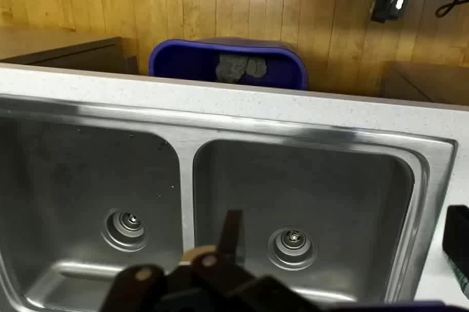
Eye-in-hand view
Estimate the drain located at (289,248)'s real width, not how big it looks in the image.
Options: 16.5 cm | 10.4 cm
10.4 cm
